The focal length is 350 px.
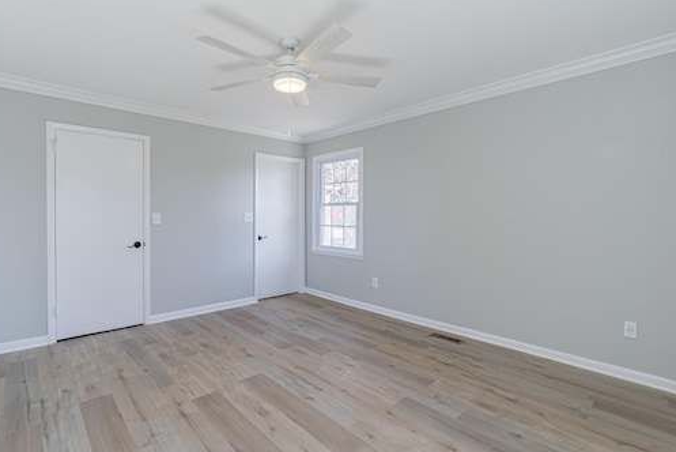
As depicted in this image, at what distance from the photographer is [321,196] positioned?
5.41 m

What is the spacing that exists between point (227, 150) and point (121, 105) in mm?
1296

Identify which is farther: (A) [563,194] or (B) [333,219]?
(B) [333,219]

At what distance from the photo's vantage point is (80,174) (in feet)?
11.7

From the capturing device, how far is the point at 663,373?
2.63m

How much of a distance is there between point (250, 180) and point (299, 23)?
2913 mm

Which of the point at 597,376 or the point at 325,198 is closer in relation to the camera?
the point at 597,376

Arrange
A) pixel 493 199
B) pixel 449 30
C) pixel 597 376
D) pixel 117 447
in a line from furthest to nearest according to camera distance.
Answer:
pixel 493 199, pixel 597 376, pixel 449 30, pixel 117 447

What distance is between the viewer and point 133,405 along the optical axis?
92.3 inches

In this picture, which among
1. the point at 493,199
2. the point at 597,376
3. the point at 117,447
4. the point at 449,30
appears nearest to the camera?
the point at 117,447

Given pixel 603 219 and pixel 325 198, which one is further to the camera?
pixel 325 198

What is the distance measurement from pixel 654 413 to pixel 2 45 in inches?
206

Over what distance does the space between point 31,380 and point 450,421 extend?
309cm

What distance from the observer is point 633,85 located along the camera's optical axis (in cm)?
270

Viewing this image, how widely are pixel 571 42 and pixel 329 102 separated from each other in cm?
221

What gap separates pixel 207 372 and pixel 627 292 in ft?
11.0

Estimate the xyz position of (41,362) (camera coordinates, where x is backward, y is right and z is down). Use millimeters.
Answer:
(-2987, -2564, 1176)

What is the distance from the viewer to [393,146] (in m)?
4.34

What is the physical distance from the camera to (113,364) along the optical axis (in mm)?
2977

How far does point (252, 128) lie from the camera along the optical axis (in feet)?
16.0

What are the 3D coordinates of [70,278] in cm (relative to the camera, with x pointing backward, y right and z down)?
(-353, -274, 53)

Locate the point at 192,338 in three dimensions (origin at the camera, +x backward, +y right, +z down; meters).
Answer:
(-3.60, -1.51, 1.15)

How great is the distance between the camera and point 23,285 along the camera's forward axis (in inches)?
128
